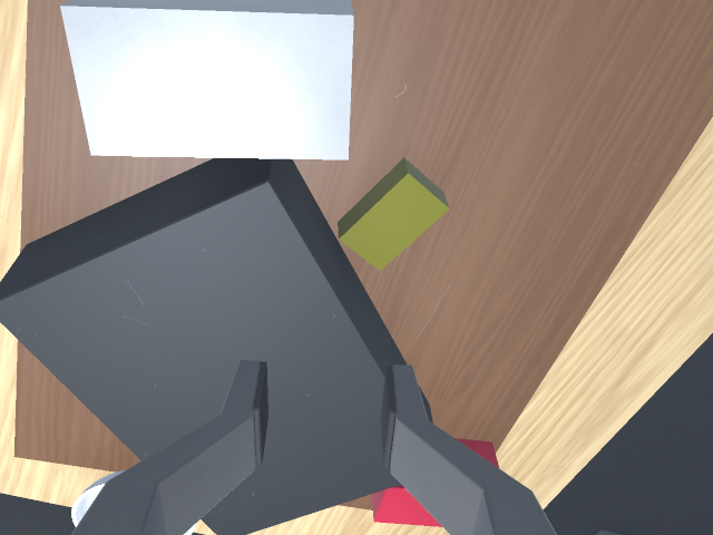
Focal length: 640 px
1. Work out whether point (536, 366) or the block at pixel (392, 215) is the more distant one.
Point (536, 366), I'd say.
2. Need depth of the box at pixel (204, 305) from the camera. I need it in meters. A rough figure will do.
The box at pixel (204, 305) sits about 0.33 meters away.
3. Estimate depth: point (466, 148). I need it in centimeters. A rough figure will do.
Roughly 35 centimeters from the viewpoint.
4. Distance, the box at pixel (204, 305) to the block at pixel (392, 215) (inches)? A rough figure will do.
The distance is about 4 inches.
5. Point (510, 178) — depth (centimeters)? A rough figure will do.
The depth is 36 centimeters.
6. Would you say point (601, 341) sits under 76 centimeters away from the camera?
Yep.
